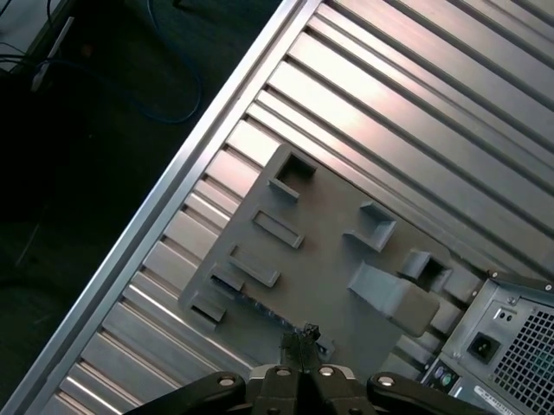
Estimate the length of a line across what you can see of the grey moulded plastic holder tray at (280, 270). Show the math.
Real size: about 21.7 cm
Edge pixels: (226, 225), (398, 337)
Size in the image = sqrt((398 - 226)^2 + (337 - 225)^2) = 205 px
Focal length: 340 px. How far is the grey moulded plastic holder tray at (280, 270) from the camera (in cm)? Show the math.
Distance = focal length * real size / size in the image = 340 * 21.7 / 205 = 36.0 cm
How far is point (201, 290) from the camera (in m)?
0.359
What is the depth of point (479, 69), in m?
0.373
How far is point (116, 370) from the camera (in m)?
0.364
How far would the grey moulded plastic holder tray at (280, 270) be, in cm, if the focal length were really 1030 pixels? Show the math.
Distance = focal length * real size / size in the image = 1030 * 21.7 / 205 = 109.0 cm
